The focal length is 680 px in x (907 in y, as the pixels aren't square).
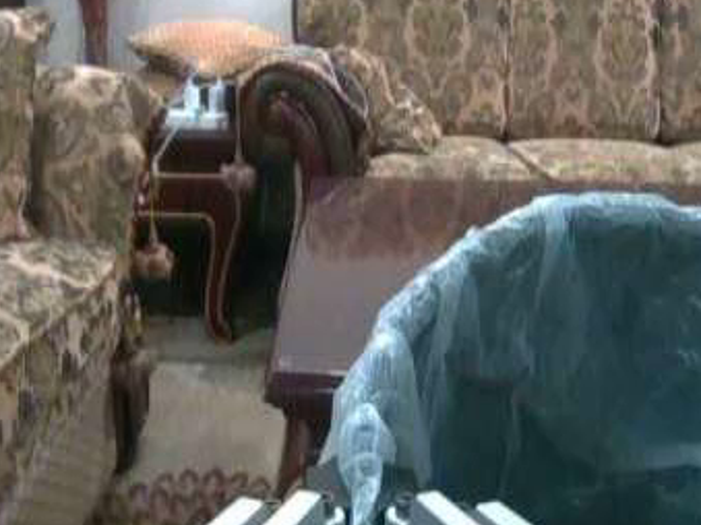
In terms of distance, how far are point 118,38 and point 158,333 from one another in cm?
115.3

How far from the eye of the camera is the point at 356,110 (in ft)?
6.372

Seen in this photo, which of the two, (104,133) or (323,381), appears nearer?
(323,381)

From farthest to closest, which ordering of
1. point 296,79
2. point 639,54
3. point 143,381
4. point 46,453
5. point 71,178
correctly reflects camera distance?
point 639,54 → point 296,79 → point 143,381 → point 71,178 → point 46,453

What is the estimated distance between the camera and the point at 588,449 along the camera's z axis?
26.5 cm

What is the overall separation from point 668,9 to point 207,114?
5.383ft

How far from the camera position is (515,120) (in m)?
2.427

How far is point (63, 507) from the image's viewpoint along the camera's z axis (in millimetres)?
1174

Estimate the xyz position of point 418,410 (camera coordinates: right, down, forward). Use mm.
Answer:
(21, 35, 215)

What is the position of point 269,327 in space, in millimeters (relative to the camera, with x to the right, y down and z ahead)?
(-263, 155, 2170)

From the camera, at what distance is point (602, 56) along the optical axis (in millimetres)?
2408

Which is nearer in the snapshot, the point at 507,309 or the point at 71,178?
the point at 507,309

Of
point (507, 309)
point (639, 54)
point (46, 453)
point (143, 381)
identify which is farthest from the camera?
point (639, 54)

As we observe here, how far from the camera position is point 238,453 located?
1618 mm

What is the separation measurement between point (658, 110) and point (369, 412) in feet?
8.275

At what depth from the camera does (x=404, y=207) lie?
1.290m

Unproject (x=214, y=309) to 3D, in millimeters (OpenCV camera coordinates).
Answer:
(-420, 105, 2050)

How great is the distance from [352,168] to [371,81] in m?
0.244

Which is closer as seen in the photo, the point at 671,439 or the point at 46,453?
the point at 671,439

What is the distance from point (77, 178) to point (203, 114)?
721 mm

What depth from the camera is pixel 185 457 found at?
5.228 feet

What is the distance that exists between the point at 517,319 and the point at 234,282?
1.848m

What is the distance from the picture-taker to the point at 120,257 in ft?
4.521
